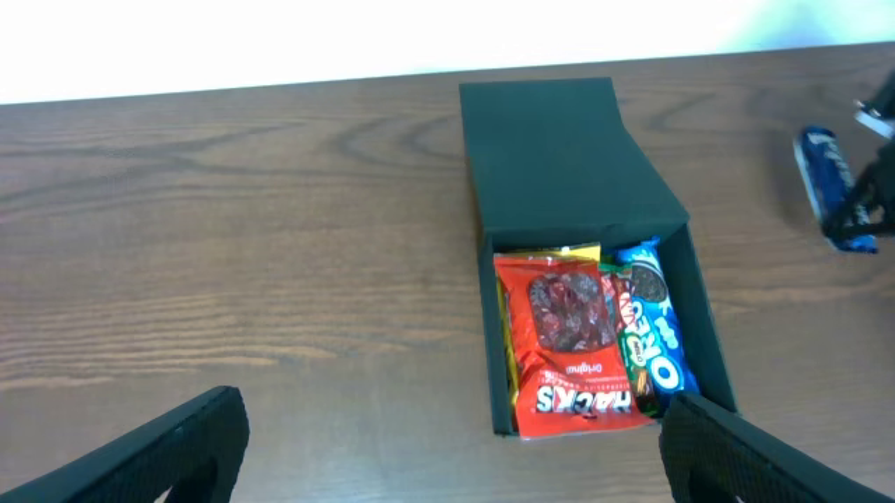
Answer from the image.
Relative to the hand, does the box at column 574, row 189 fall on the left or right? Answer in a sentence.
Pretty sure it's right.
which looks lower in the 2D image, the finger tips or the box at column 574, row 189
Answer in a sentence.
In the 2D image, the finger tips appear lower than the box at column 574, row 189.
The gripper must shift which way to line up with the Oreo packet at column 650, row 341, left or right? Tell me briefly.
Right, I think.
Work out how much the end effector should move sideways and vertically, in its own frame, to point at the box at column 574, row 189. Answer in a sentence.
To center the box at column 574, row 189 on the tool axis, the gripper moves 0.125 metres right and 0.075 metres down.
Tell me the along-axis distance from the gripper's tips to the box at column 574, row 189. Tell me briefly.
Close to 0.375 metres.
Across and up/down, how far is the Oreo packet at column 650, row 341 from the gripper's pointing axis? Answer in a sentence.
The gripper should go 0.188 metres right and 0.192 metres down.
